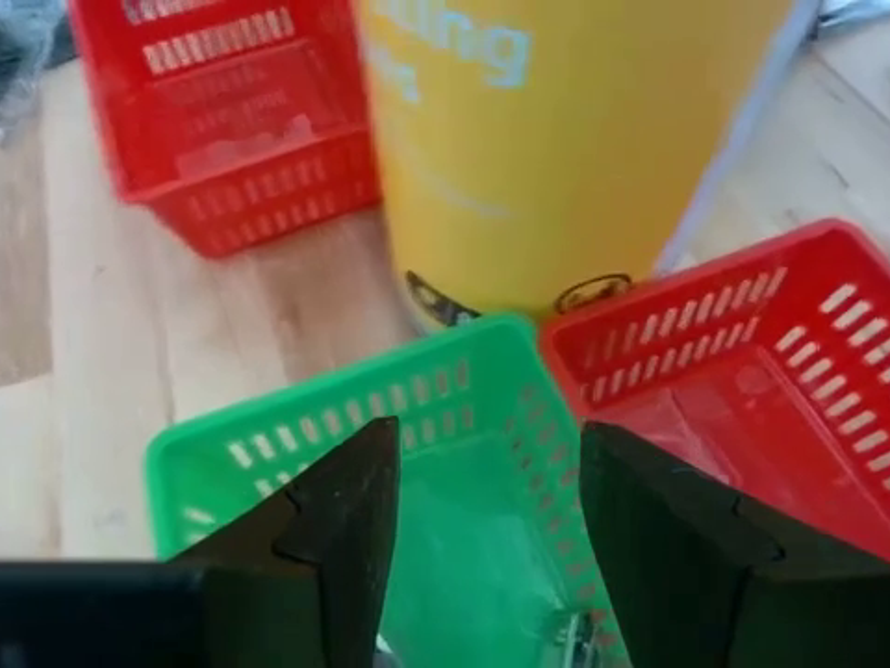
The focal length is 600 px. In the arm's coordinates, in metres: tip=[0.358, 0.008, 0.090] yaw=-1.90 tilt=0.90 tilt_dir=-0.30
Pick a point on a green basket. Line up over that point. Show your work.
Green basket: at (492, 565)
Where the gripper would land: (476, 552)
Error right in the picture ≈ 0.005 m
Error up in the picture ≈ -0.003 m
Picture right, in the arm's axes = (cos(yaw), sin(yaw)) = (cos(-1.90), sin(-1.90)) = (-0.323, -0.946)
Picture up, in the arm's axes = (-sin(yaw), cos(yaw)) = (0.946, -0.323)
Move = error right * picture right + error up * picture up = 0.005 * (-0.323, -0.946) + (-0.003) * (0.946, -0.323) = (-0.004, -0.004) m
Goal = tip + move = (0.358, 0.008) + (-0.004, -0.004) = (0.354, 0.004) m
Length of the move = sqrt((-0.004)^2 + (-0.004)^2) = 0.006 m
Already lined up (within 0.02 m)? 0.006 < 0.02, so yes
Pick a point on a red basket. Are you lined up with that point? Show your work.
Red basket: at (779, 362)
Where the gripper would land: (476, 552)
Error right in the picture ≈ 0.117 m
Error up in the picture ≈ 0.067 m
Picture right, in the arm's axes = (cos(yaw), sin(yaw)) = (cos(-1.90), sin(-1.90)) = (-0.323, -0.946)
Picture up, in the arm's axes = (-sin(yaw), cos(yaw)) = (0.946, -0.323)
Move = error right * picture right + error up * picture up = 0.117 * (-0.323, -0.946) + 0.067 * (0.946, -0.323) = (0.026, -0.132) m
Goal = tip + move = (0.358, 0.008) + (0.026, -0.132) = (0.384, -0.124) m
Length of the move = sqrt(0.026^2 + (-0.132)^2) = 0.135 m
Lined up (within 0.02 m)? 0.135 >= 0.02, so no
